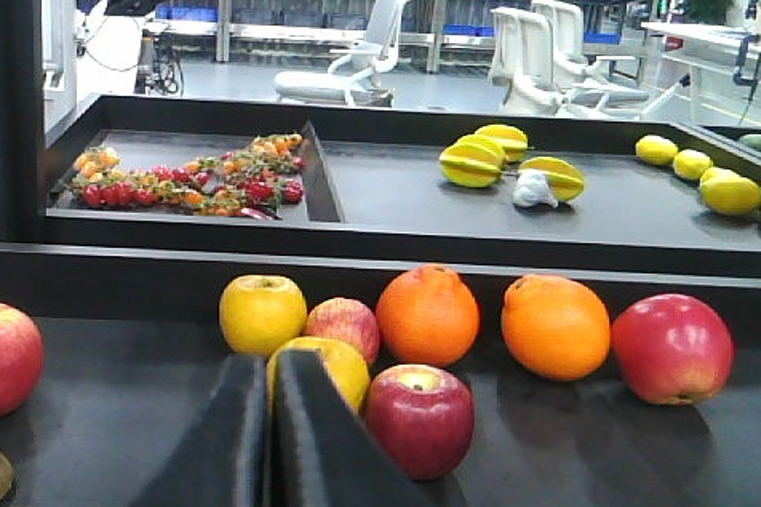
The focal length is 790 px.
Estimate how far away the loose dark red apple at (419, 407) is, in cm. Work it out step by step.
Actual span ~ 8.0 cm
Edges: (419, 365), (419, 480)
Span in pixels = 480 - 365 = 115 px
Distance from the camera = focal length * actual span / span in pixels = 790 * 8.0 / 115 = 55.0 cm
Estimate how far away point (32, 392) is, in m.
0.64
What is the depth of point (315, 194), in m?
1.16
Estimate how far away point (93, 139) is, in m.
1.41
